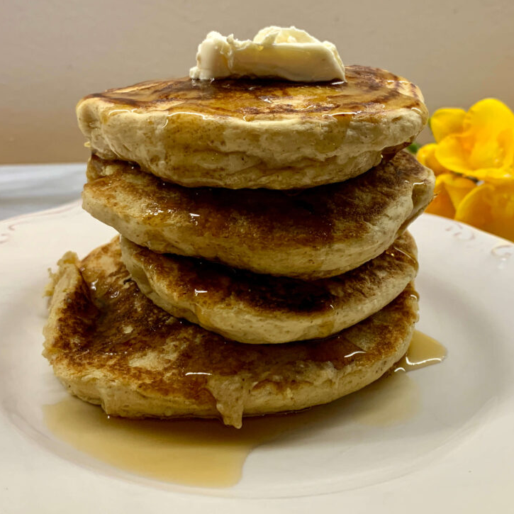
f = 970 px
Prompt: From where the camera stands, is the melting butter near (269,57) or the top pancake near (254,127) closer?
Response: top pancake

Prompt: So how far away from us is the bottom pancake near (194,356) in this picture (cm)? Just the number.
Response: 28.2

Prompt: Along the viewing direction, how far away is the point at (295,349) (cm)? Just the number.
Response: 28.9

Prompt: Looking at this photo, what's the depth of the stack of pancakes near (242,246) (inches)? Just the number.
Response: 10.6

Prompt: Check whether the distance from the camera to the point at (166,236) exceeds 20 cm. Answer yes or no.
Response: Yes

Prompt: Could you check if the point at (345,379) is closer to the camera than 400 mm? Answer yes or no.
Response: Yes

